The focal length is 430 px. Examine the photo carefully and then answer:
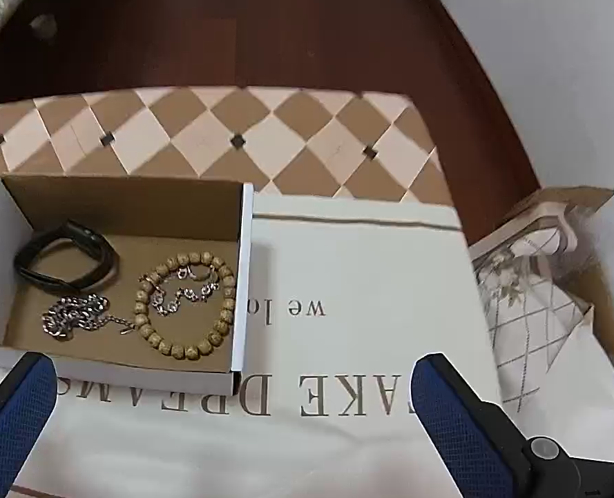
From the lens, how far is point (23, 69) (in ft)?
3.26

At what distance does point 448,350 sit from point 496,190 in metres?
0.86

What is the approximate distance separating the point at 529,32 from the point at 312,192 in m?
0.95

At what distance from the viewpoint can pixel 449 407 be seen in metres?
0.09

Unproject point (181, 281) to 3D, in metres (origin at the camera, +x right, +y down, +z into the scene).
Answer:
(-0.089, 0.024, 0.295)

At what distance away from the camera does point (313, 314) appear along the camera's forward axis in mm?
301

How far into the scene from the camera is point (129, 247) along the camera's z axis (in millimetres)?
300

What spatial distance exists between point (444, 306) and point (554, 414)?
1.345 ft

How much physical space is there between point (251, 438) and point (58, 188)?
21.1 cm

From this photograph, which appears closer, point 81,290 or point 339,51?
point 81,290

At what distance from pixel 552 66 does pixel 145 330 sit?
3.368 ft

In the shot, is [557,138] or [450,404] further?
[557,138]

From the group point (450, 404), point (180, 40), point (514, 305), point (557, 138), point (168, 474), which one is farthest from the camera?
point (180, 40)

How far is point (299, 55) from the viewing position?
3.797 feet

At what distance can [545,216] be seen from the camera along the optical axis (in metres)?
0.61

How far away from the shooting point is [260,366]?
27.6cm

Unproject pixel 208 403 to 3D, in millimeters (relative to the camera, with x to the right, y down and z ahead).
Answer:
(-61, 101, 259)

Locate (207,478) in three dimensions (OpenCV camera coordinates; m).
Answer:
(-0.057, 0.145, 0.235)

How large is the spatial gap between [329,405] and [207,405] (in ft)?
0.26

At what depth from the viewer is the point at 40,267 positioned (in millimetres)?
278

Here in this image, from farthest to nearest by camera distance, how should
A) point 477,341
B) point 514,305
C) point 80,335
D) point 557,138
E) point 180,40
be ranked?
point 180,40 → point 557,138 → point 514,305 → point 477,341 → point 80,335

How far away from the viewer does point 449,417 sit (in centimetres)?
9.1

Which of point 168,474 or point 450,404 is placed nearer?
point 450,404
